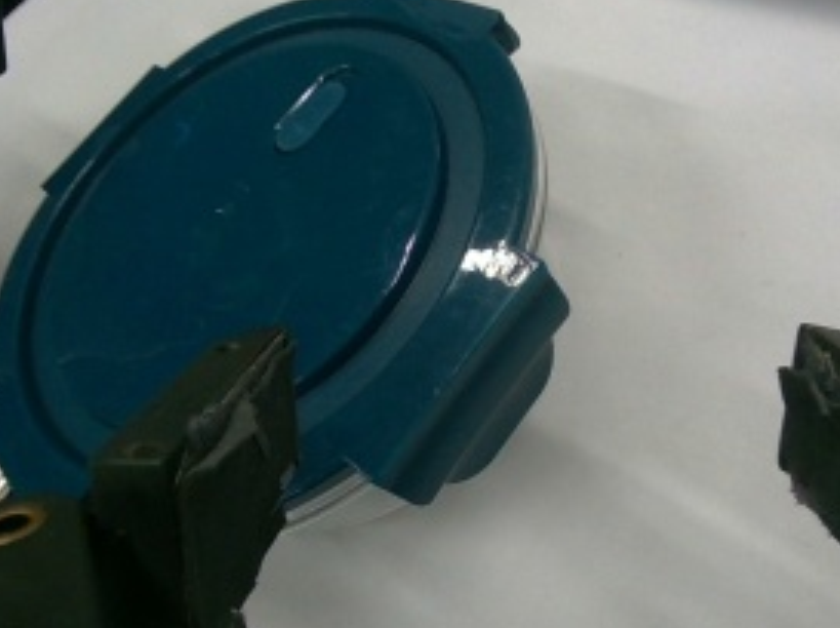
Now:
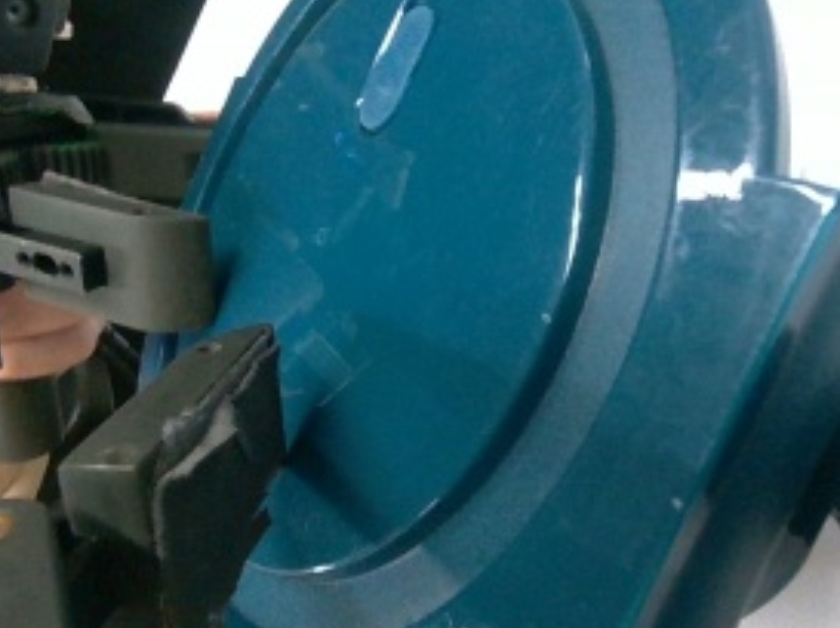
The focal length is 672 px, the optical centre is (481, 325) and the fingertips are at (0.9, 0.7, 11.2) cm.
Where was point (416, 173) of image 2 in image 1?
[313, 191]
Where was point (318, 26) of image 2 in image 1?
[243, 58]
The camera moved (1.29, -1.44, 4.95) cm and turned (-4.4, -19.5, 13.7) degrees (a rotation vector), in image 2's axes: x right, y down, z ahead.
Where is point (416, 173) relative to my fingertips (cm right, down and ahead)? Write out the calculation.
Match in image 1: (313, 191)
Lens distortion: small
With the camera's turn undone = (313, 191) rotated by (4.4, 19.5, -13.7) degrees = (510, 158)
Parallax in x = 510 - 416 = 94 px
Pixels from centre = 510 - 481 = 29 px
Depth = (focal length × move right - pixels from centre × move ahead) / parallax = (672 × 1.29 - 29 × 4.95) / 94 = (866.88 - 143.55) / 94 = 723.33 / 94 = 7.7 cm
Right of the camera = (x - centre x) × depth / focal length = (416 - 481) × 7.7 / 672 = -0.7 cm
Down from the camera = (y - centre y) × depth / focal length = (173 - 325) × 7.7 / 672 = -1.7 cm
From the fingertips = (right, down, depth) - fingertips = (-0.7, -1.7, 7.7) - (0.9, 0.7, 11.2) = (-1.6, -2.4, -3.5) cm
Would closing now pinch that exact spot? no
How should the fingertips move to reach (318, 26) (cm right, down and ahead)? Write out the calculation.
Match in image 1: (243, 58)
Lens distortion: small
With the camera's turn undone = (243, 58) rotated by (4.4, 19.5, -13.7) degrees = (417, 54)
Parallax in x = 417 - 318 = 99 px
Pixels from centre = 417 - 481 = -64 px
Depth = (focal length × move right - pixels from centre × move ahead) / parallax = (672 × 1.29 - (-64) × 4.95) / 99 = (866.88 - (-316.8)) / 99 = 1183.68 / 99 = 12.0 cm
Right of the camera = (x - centre x) × depth / focal length = (318 - 481) × 12.0 / 672 = -2.9 cm
Down from the camera = (y - centre y) × depth / focal length = (26 - 325) × 12.0 / 672 = -5.3 cm
From the fingertips = (right, down, depth) - fingertips = (-2.9, -5.3, 12.0) - (0.9, 0.7, 11.2) = (-3.8, -6.0, 0.8) cm
Would closing now pinch that exact spot? no
